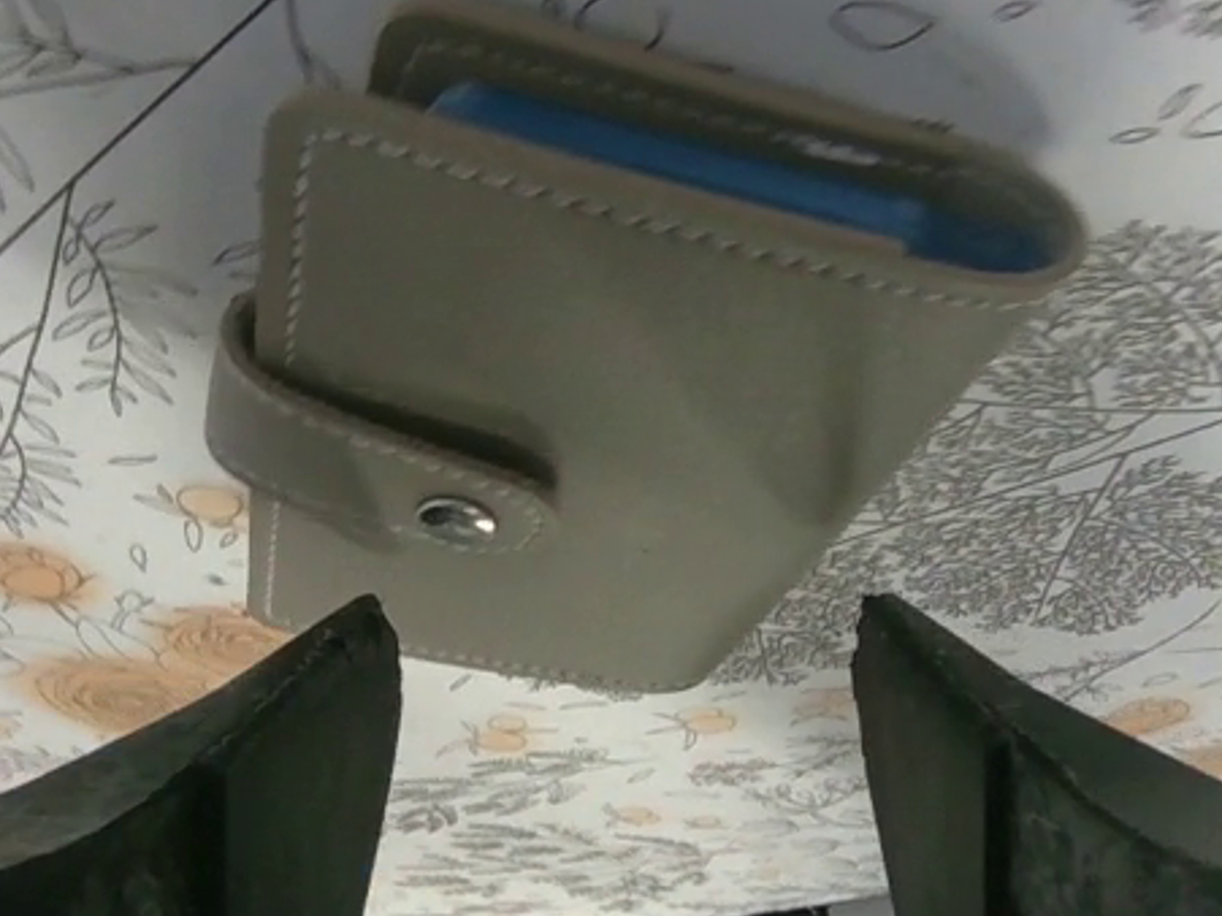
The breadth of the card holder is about 7.3 cm.
